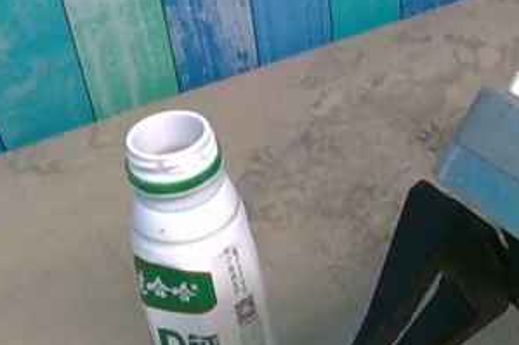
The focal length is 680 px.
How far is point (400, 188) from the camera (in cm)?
53.9
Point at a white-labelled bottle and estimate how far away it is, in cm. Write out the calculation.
Location: (197, 323)
Edge pixels: (142, 300), (261, 275)
Size in the image = √((261 − 142)² + (300 − 275)²) = 122 px
Actual size ≈ 5.5 cm
Distance from the camera = focal length × actual size / size in the image = 680 × 5.5 / 122 = 30.7 cm
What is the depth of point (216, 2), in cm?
70.3
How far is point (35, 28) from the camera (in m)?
0.637
